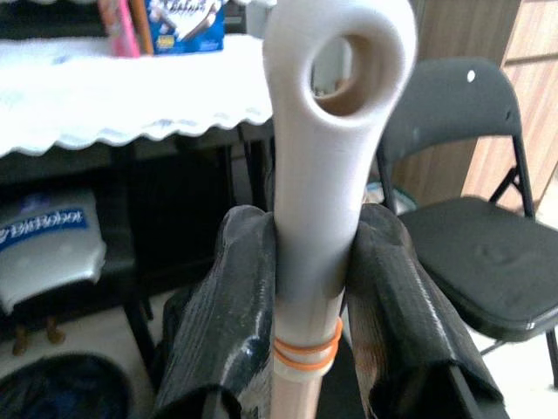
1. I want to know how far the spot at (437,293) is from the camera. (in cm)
~6.4cm
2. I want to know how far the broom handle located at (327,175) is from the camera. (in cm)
~7.0cm
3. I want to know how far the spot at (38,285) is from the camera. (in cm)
~51.4cm
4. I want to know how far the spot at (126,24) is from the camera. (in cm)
~52.3cm
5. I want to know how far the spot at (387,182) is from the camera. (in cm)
~69.3cm
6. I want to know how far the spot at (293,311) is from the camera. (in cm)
~9.6cm
